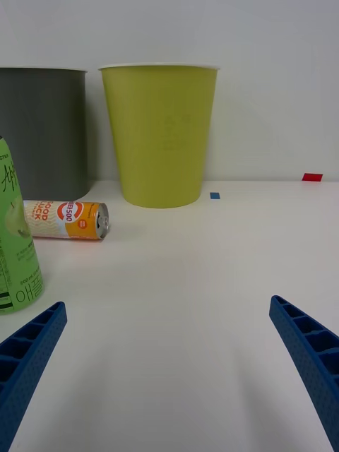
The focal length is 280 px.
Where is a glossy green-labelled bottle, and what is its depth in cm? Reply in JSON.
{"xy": [20, 275], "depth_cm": 26.0}
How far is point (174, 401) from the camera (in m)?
0.195
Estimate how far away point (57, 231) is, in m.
0.384
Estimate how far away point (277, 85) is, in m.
0.568
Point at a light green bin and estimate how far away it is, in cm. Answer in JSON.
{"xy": [160, 129], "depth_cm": 43.8}
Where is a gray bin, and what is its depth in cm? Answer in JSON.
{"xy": [44, 124], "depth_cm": 45.1}
